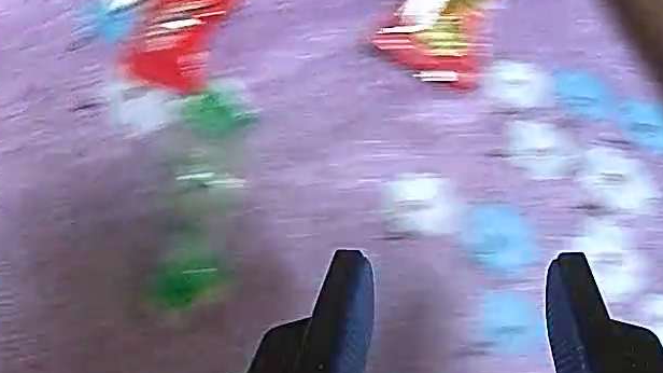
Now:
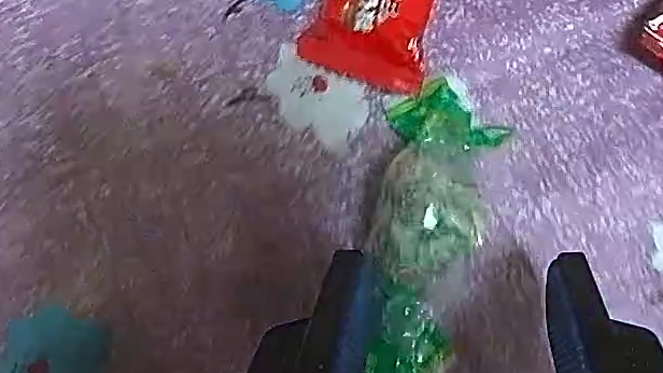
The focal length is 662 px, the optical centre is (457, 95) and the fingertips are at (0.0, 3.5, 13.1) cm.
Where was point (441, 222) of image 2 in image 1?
[208, 180]
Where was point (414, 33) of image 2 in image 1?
[202, 53]
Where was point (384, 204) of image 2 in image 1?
[178, 176]
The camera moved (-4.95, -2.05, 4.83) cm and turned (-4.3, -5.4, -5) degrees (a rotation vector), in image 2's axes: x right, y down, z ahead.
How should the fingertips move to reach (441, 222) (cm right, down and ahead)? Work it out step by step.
Match in image 1: (208, 180)
Lens distortion: too large to triangulate
Depth ≈ 12.9 cm
Right of the camera = (x − centre x) × depth ÷ focal length = (441 − 457) × 12.9 ÷ 662 = -0.3 cm
Down from the camera = (y − centre y) × depth ÷ focal length = (222 − 95) × 12.9 ÷ 662 = 2.5 cm
From the fingertips = (right, down, depth) − fingertips = (-0.3, 2.5, 12.9) − (0.0, 3.5, 13.1) = (-0.3, -1.0, -0.2) cm
Between the fingers? yes
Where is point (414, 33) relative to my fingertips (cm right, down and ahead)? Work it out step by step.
Match in image 1: (202, 53)
Lens distortion: too large to triangulate
Depth ≈ 14.4 cm
Right of the camera = (x − centre x) × depth ÷ focal length = (414 − 457) × 14.4 ÷ 662 = -0.9 cm
Down from the camera = (y − centre y) × depth ÷ focal length = (33 − 95) × 14.4 ÷ 662 = -1.3 cm
From the fingertips = (right, down, depth) − fingertips = (-0.9, -1.3, 14.4) − (0.0, 3.5, 13.1) = (-0.9, -4.8, 1.3) cm
Between the fingers? no
